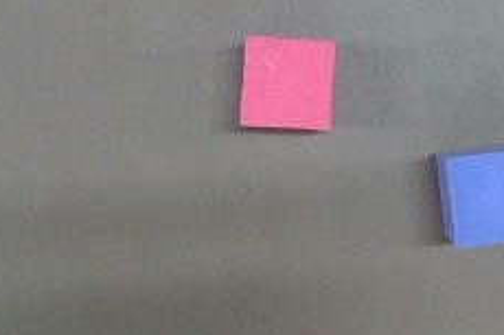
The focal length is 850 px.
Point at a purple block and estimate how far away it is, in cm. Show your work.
Position in the image: (489, 187)
Edges: (485, 150), (496, 241)
Size in the image = √((496 - 485)² + (241 - 150)²) = 92 px
Real size ≈ 6.0 cm
Distance = focal length × real size / size in the image = 850 × 6.0 / 92 = 55.4 cm
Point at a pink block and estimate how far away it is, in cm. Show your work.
Position in the image: (288, 73)
Edges: (285, 127), (290, 37)
Size in the image = √((290 - 285)² + (127 - 37)²) = 90 px
Real size ≈ 5.9 cm
Distance = focal length × real size / size in the image = 850 × 5.9 / 90 = 55.7 cm
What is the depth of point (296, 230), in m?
0.61
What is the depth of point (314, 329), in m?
0.61
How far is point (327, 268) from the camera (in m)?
0.61
